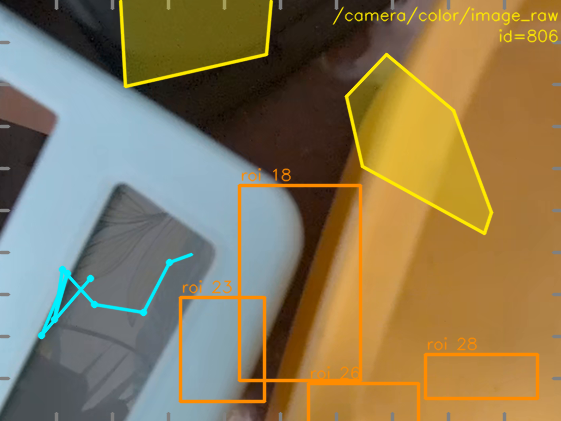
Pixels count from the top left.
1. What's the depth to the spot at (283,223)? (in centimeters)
7.4 cm.
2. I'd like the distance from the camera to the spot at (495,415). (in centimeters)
12.0 cm.
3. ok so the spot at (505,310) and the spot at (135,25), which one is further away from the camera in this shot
The spot at (505,310).
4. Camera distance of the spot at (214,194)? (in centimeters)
7.2 cm.
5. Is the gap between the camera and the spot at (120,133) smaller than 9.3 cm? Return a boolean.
True
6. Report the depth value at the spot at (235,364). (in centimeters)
7.2 cm.
